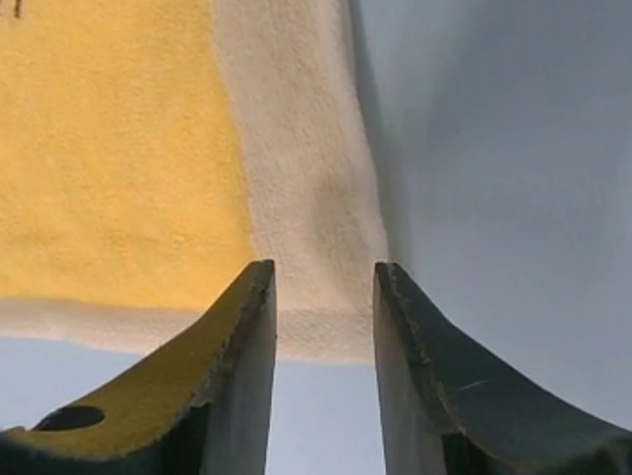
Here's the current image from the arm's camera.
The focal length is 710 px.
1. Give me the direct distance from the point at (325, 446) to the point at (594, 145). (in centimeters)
Roughly 11.7 cm
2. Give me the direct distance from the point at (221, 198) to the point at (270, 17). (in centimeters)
Roughly 4.8 cm
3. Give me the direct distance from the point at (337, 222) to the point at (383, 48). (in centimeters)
Roughly 4.3 cm
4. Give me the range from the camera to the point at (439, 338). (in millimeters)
Roughly 100 mm
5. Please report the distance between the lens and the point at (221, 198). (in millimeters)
Roughly 183 mm
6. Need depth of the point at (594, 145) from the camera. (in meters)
Roughly 0.141 m
